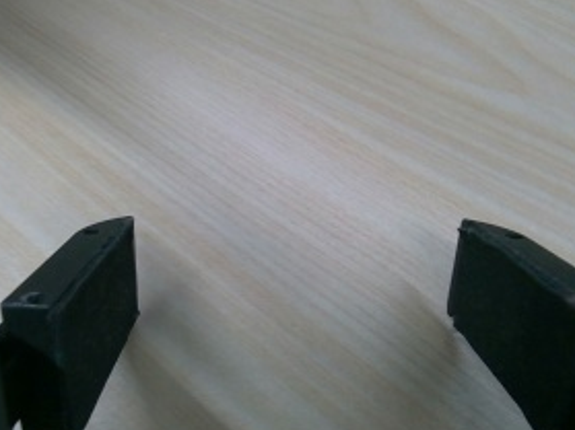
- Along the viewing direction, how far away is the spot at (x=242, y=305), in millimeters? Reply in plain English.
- The distance between the lens and the spot at (x=242, y=305) is 106mm.
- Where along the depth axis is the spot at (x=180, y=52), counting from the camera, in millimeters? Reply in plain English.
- Looking through the camera, the spot at (x=180, y=52) is about 144mm away.
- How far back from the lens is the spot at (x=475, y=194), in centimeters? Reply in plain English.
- From the viewpoint of this photo, the spot at (x=475, y=194) is 12.7cm away.
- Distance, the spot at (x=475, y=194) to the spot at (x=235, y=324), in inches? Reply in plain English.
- The actual distance between the spot at (x=475, y=194) and the spot at (x=235, y=324) is close to 2.9in.
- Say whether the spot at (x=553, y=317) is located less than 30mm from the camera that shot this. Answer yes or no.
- no
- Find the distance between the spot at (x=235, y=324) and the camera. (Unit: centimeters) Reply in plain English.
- The estimated depth of the spot at (x=235, y=324) from the camera is 10.4cm.
